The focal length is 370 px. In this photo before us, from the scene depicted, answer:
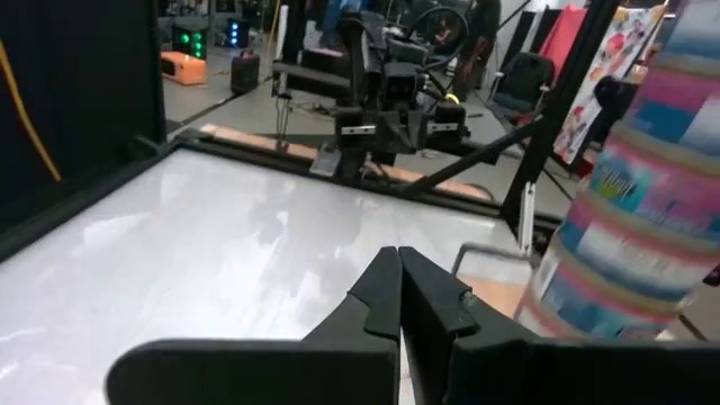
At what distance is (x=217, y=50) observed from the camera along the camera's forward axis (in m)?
4.861

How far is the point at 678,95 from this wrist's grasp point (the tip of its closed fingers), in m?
0.185

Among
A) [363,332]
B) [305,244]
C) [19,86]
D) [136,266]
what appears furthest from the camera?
[19,86]

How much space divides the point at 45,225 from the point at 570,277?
1.975ft

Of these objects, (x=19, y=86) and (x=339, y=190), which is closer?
(x=339, y=190)

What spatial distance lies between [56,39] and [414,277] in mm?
1711

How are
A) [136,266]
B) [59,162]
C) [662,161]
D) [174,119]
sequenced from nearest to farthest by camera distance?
[662,161], [136,266], [59,162], [174,119]

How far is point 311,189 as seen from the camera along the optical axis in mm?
731

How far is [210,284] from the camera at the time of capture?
46.1 cm

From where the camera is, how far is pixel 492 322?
0.208 ft

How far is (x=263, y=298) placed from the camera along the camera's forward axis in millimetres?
459

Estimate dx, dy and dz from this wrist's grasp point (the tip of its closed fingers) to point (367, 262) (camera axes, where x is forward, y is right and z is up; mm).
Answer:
(454, -3, -68)

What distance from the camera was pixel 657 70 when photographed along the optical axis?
7.70 inches

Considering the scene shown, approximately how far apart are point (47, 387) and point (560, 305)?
1.399ft

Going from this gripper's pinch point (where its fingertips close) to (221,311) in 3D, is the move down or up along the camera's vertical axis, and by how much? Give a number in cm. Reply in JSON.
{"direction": "down", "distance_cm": 10.5}

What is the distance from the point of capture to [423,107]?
1.755 ft

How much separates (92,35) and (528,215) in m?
1.624

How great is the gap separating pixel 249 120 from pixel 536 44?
389.0cm

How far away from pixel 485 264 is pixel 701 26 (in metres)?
0.223

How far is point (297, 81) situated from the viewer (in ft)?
3.671

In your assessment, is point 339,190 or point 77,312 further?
point 339,190

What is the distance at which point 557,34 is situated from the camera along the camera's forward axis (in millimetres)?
4508

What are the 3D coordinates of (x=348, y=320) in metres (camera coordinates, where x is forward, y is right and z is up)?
(0.064, -0.003, -0.020)

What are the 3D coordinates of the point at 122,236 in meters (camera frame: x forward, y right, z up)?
(0.501, -0.334, -0.043)

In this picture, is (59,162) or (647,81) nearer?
(647,81)

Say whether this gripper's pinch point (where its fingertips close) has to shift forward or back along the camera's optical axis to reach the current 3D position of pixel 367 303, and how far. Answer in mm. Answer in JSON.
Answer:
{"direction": "back", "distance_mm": 39}

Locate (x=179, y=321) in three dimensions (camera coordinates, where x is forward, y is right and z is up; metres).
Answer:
(0.403, -0.204, -0.128)
